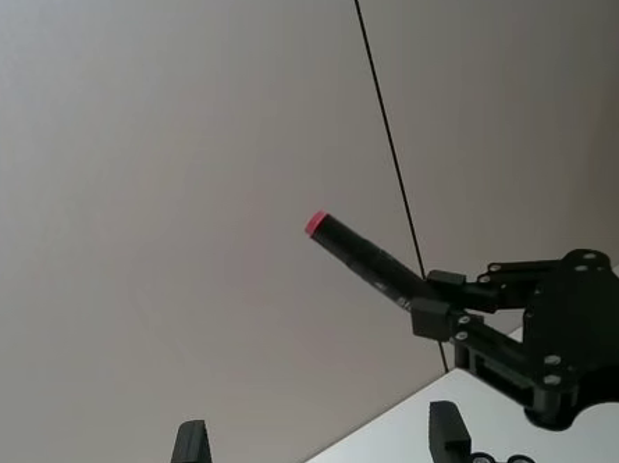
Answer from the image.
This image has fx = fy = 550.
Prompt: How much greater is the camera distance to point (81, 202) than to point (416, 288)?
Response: approximately 180 mm

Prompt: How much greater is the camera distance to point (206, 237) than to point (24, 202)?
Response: approximately 70 mm

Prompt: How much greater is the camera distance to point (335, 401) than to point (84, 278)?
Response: approximately 125 mm

